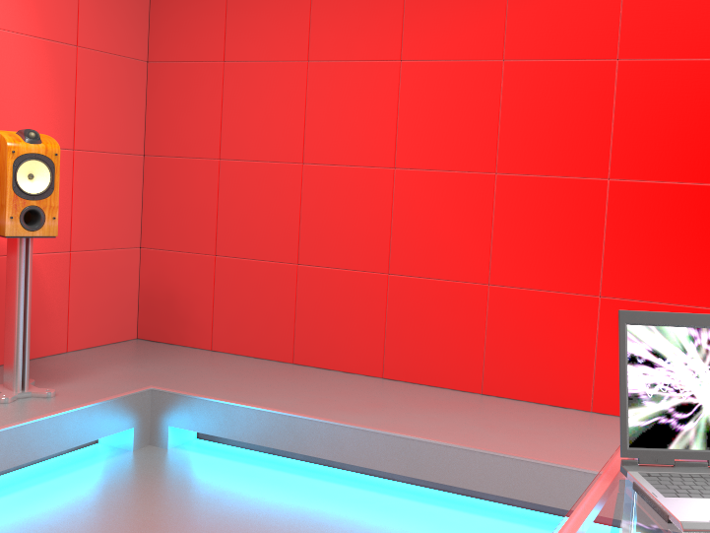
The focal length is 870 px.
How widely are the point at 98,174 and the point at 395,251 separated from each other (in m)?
1.59

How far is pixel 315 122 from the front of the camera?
4.27 metres

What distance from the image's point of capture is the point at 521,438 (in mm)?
3276

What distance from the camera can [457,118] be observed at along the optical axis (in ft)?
12.9

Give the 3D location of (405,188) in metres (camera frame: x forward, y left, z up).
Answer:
(4.06, -0.24, 0.36)

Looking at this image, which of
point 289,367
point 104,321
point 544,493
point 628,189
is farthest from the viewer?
point 104,321

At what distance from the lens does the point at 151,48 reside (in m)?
4.71

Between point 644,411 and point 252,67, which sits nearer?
point 644,411

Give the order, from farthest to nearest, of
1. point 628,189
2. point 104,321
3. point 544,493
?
1. point 104,321
2. point 628,189
3. point 544,493

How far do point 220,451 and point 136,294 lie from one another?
138cm

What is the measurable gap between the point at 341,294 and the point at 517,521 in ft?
4.98

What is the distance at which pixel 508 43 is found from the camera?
3.79m

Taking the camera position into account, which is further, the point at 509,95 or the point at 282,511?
the point at 509,95

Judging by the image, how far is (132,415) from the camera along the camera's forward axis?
3.71m

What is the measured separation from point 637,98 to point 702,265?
29.1 inches

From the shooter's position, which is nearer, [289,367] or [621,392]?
[621,392]

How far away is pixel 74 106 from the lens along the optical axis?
4310 mm

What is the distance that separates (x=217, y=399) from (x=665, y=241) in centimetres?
196

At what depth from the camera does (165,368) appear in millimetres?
4173

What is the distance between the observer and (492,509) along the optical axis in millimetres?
3230

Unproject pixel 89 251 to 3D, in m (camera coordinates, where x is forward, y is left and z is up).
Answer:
(4.49, 1.34, 0.08)

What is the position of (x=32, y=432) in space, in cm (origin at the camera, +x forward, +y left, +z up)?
(325, 116, -60)

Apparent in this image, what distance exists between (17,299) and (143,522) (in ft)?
3.56
